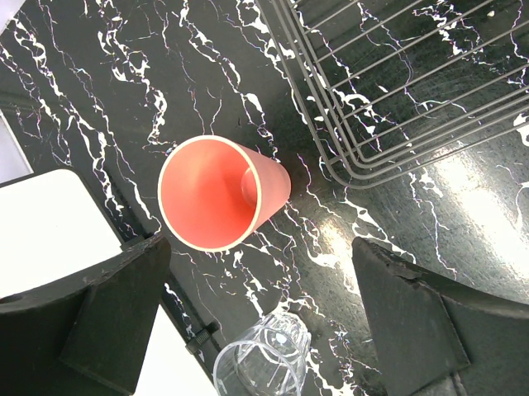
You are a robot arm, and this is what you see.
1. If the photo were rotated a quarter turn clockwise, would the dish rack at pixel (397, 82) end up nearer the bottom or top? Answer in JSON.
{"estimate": "bottom"}
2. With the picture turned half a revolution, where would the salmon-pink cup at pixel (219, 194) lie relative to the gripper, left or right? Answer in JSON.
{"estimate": "right"}
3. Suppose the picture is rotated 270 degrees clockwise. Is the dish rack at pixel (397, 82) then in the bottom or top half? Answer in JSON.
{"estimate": "top"}
